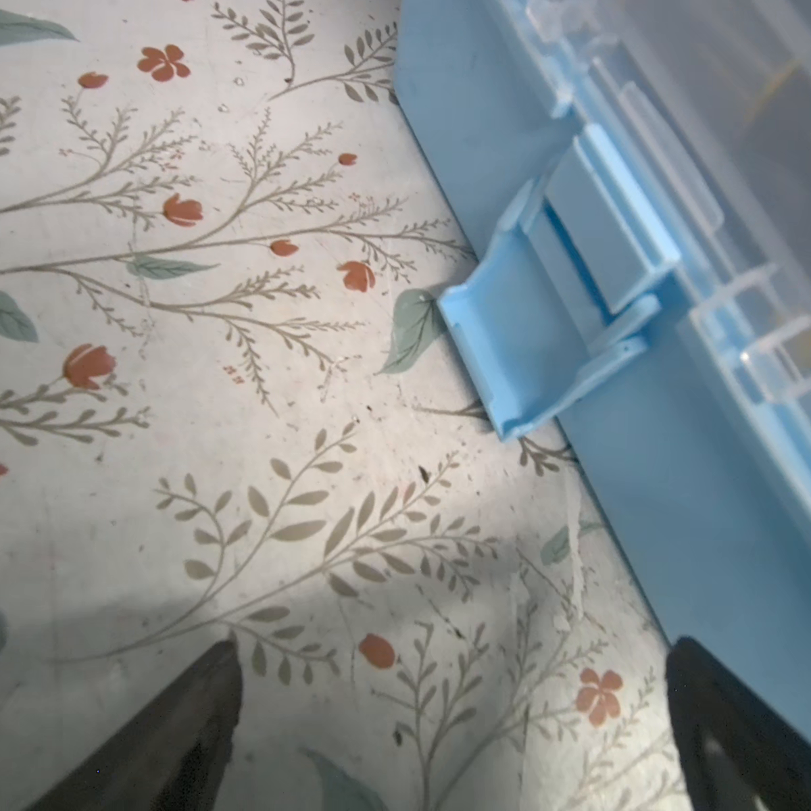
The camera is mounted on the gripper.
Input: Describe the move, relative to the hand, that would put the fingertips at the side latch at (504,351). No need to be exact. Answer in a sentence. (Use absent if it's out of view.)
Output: To land the fingertips on the side latch at (504,351), translate the gripper 2 cm to the right, 4 cm up and 7 cm forward.
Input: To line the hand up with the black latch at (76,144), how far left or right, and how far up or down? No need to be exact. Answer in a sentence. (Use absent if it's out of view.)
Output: absent
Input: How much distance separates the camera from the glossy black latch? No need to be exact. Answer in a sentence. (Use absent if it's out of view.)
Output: absent
